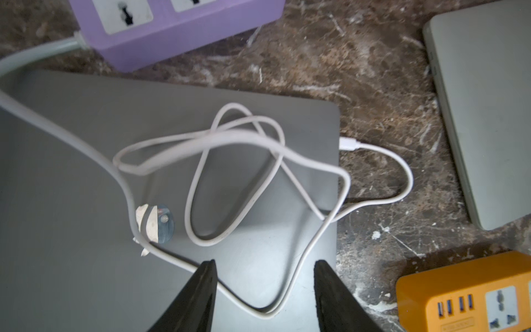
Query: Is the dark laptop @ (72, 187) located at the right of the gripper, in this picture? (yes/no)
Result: No.
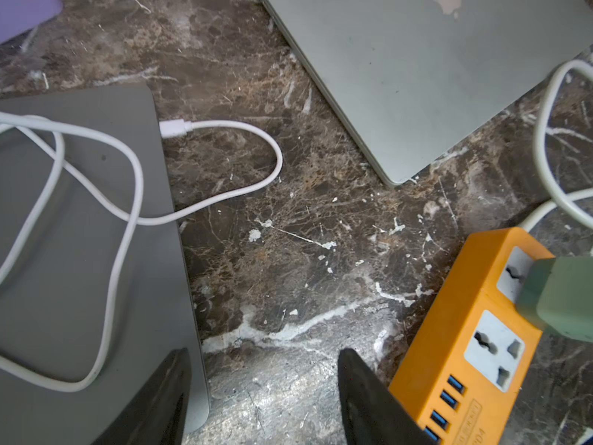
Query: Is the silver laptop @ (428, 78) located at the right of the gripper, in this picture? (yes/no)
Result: Yes.
